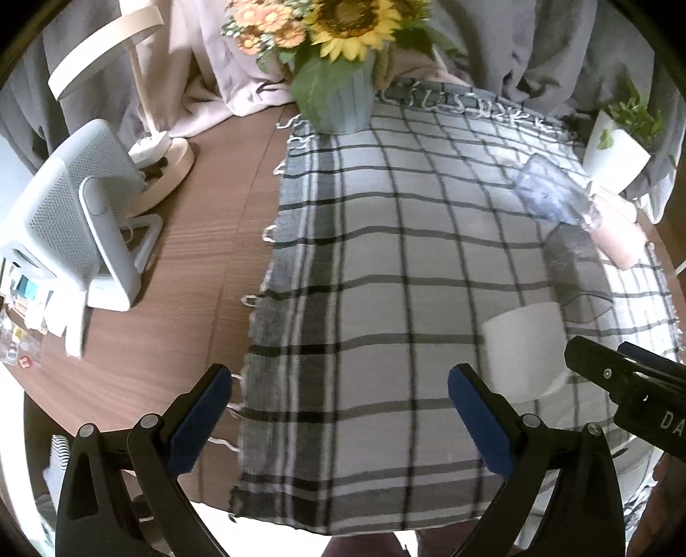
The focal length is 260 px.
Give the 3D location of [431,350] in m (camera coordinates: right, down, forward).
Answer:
(0.075, 0.049, 0.203)

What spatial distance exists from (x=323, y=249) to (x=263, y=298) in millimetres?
73

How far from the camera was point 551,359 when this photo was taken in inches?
5.45

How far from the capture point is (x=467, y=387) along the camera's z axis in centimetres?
8.7

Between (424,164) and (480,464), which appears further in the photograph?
(424,164)

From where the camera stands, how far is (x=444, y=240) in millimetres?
250

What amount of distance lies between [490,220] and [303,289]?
0.730 feet

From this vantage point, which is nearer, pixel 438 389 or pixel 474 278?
pixel 438 389

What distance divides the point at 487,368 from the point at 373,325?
4.20 inches

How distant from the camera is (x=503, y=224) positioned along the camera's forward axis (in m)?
0.260

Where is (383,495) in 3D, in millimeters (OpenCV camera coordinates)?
(33, 154, 152)

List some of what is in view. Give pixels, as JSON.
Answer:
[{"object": "sunflower pot", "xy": [343, 86]}, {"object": "small fan", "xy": [72, 214]}]

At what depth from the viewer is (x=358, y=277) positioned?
23.4cm

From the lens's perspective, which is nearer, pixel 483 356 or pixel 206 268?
pixel 483 356

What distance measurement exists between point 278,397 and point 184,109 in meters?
0.587

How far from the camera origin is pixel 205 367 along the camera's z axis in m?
0.208

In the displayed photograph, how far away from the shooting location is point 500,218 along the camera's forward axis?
26.4 cm

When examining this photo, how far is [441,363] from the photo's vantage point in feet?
0.647
